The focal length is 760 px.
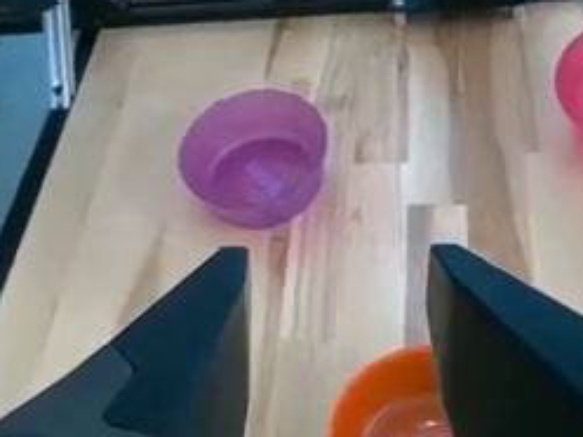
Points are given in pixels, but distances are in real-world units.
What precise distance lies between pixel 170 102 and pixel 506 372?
64.6cm

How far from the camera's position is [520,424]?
7.8cm

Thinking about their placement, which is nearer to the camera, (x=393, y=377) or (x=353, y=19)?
(x=393, y=377)

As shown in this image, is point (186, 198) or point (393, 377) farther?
point (186, 198)

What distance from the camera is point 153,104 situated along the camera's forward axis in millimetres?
701

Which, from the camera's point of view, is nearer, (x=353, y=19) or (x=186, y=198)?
(x=186, y=198)

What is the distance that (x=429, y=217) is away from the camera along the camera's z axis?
581mm

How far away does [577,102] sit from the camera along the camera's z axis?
59.2cm

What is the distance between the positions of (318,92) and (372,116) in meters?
0.06

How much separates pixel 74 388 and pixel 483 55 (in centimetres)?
64.8

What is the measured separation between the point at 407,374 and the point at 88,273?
275 mm

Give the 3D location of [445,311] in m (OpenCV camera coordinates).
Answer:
(0.020, 0.012, 0.099)

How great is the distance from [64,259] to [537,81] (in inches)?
16.50

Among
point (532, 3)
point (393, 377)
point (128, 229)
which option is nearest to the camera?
point (393, 377)

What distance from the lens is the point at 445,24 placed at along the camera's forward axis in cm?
69.4

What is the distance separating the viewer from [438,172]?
0.60m

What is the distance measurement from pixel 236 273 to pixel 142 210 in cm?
54.9

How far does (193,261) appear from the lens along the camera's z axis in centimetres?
59.5

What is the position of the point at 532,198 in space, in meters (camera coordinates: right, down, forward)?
(0.181, -0.016, 0.575)

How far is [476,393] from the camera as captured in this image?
89mm

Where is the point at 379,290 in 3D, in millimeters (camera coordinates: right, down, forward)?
(63, 50, 553)

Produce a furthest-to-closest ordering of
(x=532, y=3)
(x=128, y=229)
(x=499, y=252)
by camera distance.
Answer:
1. (x=532, y=3)
2. (x=128, y=229)
3. (x=499, y=252)

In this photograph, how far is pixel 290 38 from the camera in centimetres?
71.9
